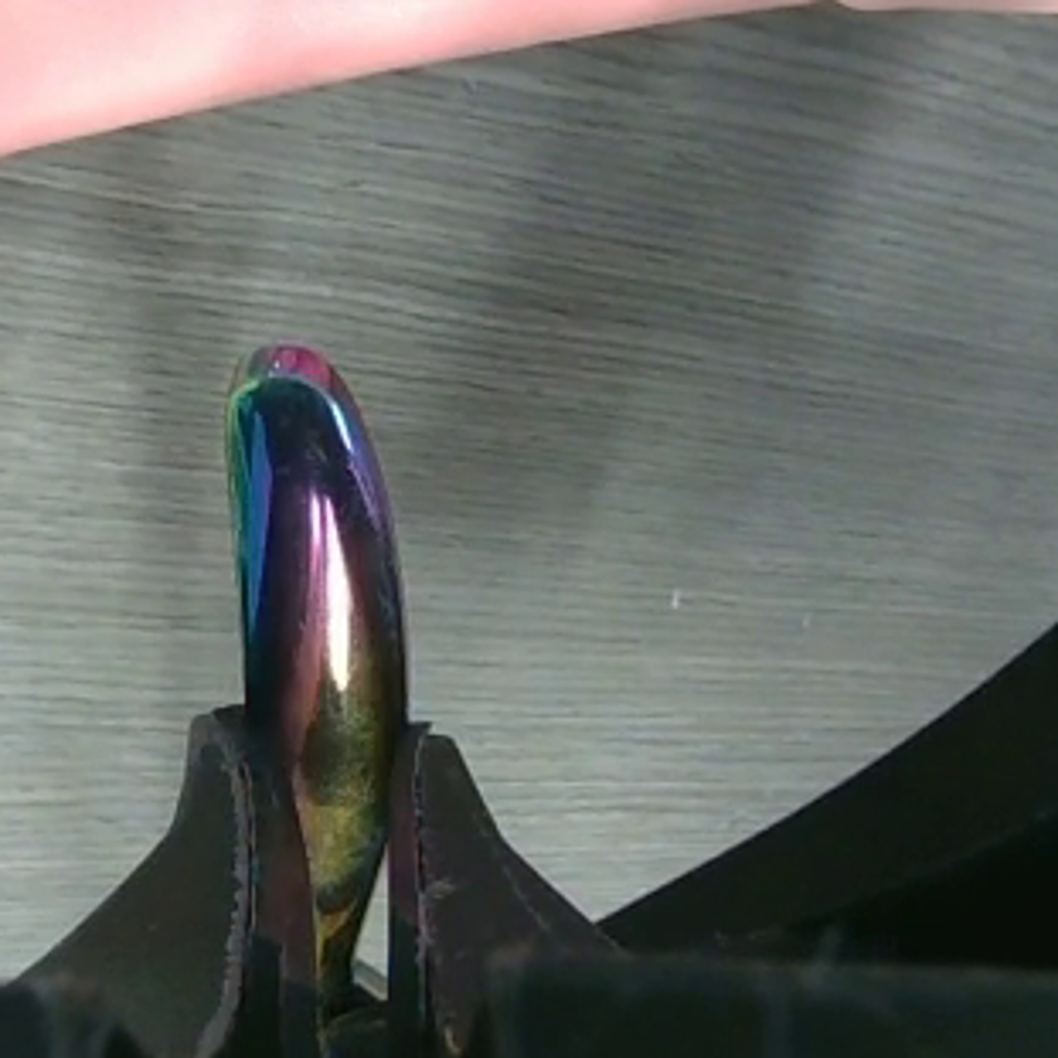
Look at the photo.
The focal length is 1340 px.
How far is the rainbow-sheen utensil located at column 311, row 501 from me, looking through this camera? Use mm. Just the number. 128
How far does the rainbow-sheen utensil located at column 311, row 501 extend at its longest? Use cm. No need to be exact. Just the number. 6
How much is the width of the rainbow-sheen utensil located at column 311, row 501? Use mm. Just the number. 16
